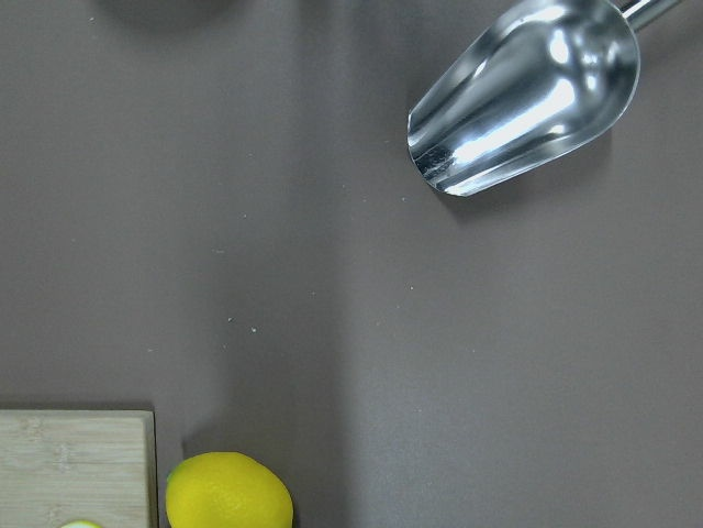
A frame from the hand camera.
1. depth from camera for the spot at pixel (9, 179)
Round it. Don't use digits.
Thirty-nine centimetres.
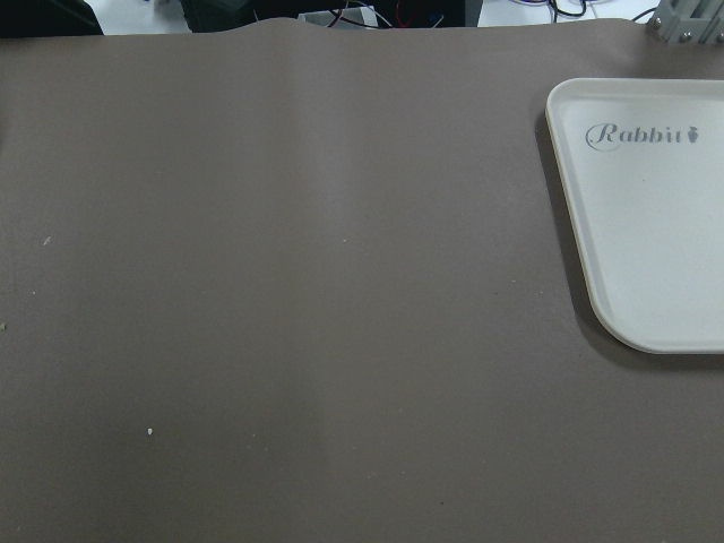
2. depth from camera for the spot at pixel (7, 343)
Round it. Don't use digits.
Thirty centimetres.
